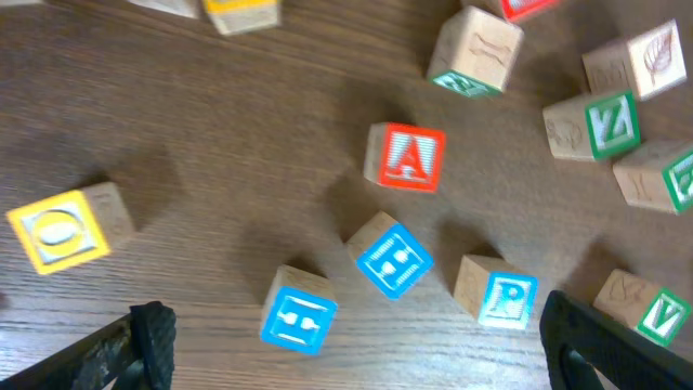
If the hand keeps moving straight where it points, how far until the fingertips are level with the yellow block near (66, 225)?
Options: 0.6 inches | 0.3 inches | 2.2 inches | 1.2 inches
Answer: 2.2 inches
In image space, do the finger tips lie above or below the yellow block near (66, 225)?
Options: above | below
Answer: below
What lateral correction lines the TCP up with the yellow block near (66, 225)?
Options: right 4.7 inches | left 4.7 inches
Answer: left 4.7 inches
